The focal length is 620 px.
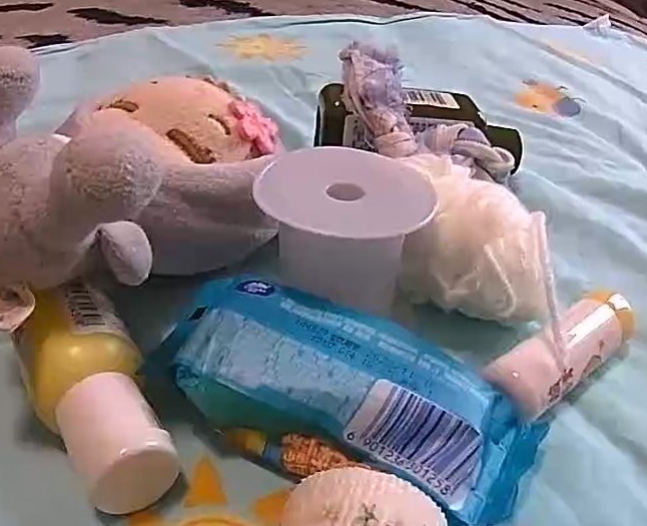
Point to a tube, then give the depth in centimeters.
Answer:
(567, 354), 15.7 centimeters

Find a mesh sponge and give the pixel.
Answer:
(477, 248)

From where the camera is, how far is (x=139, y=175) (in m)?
0.119

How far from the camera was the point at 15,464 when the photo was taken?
0.133 metres

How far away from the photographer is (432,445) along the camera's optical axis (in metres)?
0.129

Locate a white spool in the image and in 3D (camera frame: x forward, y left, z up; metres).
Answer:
[342,228], at (0.151, -0.004, 0.008)

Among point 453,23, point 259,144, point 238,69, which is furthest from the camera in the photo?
point 453,23

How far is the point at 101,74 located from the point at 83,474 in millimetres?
283

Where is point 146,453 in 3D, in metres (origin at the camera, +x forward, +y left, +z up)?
(0.123, 0.038, -0.039)

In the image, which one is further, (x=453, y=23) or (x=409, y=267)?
(x=453, y=23)

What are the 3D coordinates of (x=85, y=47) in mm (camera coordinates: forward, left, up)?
(385, 161, 154)

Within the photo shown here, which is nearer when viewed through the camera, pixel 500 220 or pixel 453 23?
pixel 500 220

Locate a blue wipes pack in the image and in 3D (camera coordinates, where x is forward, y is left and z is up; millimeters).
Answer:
[347,389], at (134, -5, -28)

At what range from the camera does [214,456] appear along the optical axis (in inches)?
5.55

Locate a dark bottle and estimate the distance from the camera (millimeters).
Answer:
(427, 118), 226 millimeters

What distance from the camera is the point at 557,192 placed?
0.255 metres

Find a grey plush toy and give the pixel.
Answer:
(86,188)

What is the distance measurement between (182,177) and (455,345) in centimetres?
9.1

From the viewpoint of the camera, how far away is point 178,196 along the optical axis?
6.42 inches

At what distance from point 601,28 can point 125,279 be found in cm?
66.7

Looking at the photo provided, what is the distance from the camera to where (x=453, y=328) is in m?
0.183

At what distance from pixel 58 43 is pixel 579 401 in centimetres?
41.2

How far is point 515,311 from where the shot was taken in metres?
0.159
